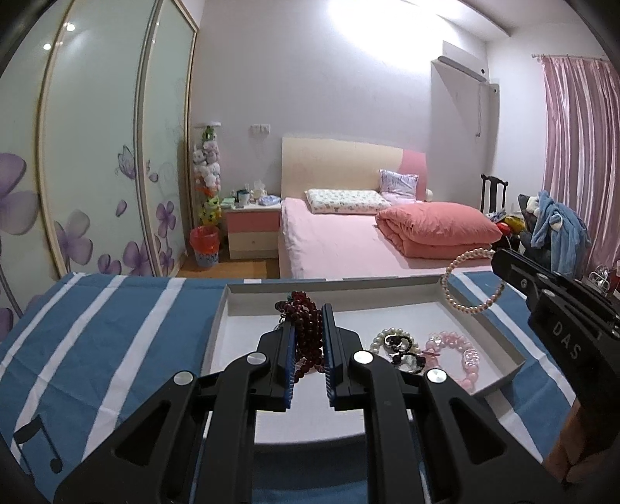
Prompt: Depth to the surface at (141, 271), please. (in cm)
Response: approx. 122.6 centimetres

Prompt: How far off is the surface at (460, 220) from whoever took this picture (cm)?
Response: approx. 115.2 centimetres

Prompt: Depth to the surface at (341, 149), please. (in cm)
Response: approx. 203.8 centimetres

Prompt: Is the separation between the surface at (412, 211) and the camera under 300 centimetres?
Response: yes

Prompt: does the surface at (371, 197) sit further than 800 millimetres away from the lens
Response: yes

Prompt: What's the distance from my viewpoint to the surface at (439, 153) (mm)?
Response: approx. 2223 millimetres

